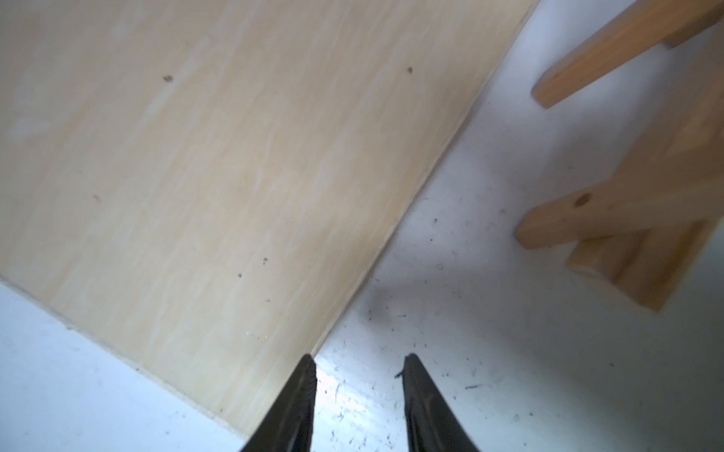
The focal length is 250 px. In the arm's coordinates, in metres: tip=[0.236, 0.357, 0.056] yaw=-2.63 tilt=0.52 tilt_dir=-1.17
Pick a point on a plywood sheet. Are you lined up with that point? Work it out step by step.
Plywood sheet: at (224, 142)
Spot straight below the gripper: (356, 326)
Offset right in the picture ≈ -0.068 m
Offset up in the picture ≈ 0.091 m
Picture right, in the arm's axes = (cos(yaw), sin(yaw)) = (cos(-2.63), sin(-2.63)) = (-0.872, -0.490)
Picture up, in the arm's axes = (-sin(yaw), cos(yaw)) = (0.490, -0.872)
Move = offset right × picture right + offset up × picture up = -0.068 × (-0.872, -0.490) + 0.091 × (0.490, -0.872) = (0.104, -0.046) m
New position = tip + move = (0.236, 0.357) + (0.104, -0.046) = (0.340, 0.311) m
Length of the move = √(0.104² + (-0.046)²) = 0.114 m
Lined up (within 0.02 m)? 0.114 ≥ 0.02, so no
